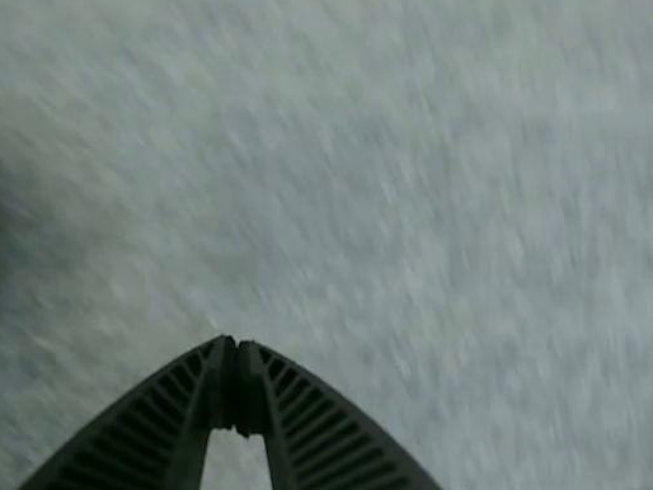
Estimate how far pixel column 451, row 220 lies from pixel column 564, row 317 in the physical scene. In millimetres, please. Answer in JSON.
=> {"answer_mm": 87}
Which of these two is further from the camera: pixel column 338, row 457, pixel column 212, row 271? Answer in JSON.
=> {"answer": "pixel column 212, row 271"}
What's the distance from my viewpoint to pixel column 195, row 364 (millimetres)? Answer in JSON.
=> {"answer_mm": 121}
Depth check: which is nearer the camera, pixel column 564, row 317 or pixel column 386, row 57? Answer in JSON.
=> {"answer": "pixel column 564, row 317"}
